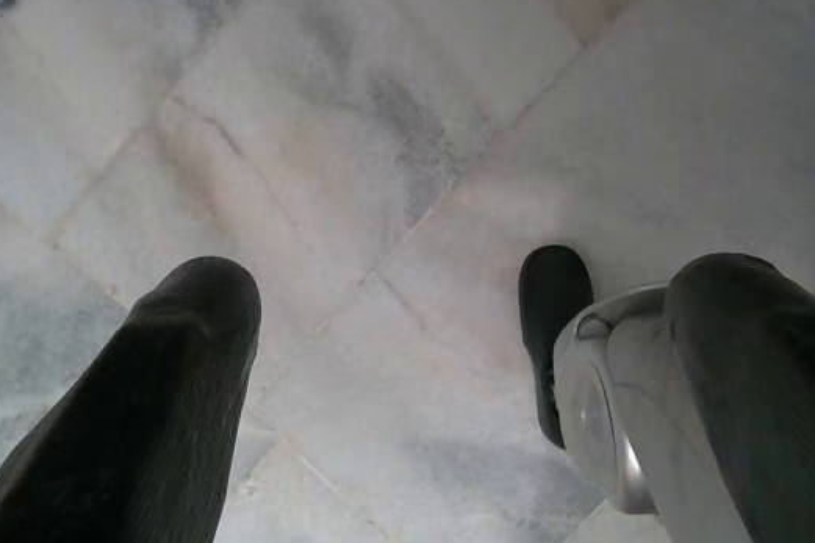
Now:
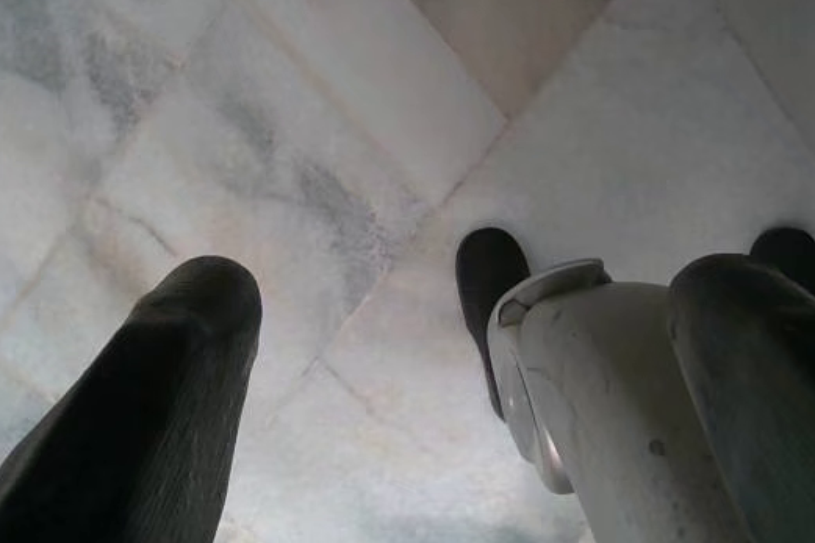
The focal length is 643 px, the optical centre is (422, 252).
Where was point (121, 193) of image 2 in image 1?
[197, 93]
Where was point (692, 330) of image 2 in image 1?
on the gripper
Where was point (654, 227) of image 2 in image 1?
[722, 162]
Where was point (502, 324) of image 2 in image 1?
moved
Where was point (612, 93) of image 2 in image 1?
[688, 25]
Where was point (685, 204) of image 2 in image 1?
[756, 140]
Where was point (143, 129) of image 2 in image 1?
[225, 32]
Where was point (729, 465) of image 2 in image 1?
on the gripper
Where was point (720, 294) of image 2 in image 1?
on the gripper
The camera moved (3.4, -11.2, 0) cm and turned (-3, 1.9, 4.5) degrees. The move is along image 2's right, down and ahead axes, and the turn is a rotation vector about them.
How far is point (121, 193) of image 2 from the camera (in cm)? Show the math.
Match in image 1: (197, 93)
Lens distortion: small
With the camera's turn undone = (197, 93) rotated by (3, -1.9, -4.5) degrees = (156, 74)
Disparity in y = 74 − 193 = -119 px
Pixels from centre = 74 − 252 = -178 px
Depth = (focal length × move down − pixels from centre × move ahead) / disparity = (643 × (-11.2) − (-178) × 0) / (-119) = (-7201.6 − 0) / (-119) = -7201.6 / (-119) = 60.5 cm
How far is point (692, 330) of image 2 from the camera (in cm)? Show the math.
Match in image 1: it moves with the camera, so can't triangulate
Estimated depth ≈ 9.5 cm
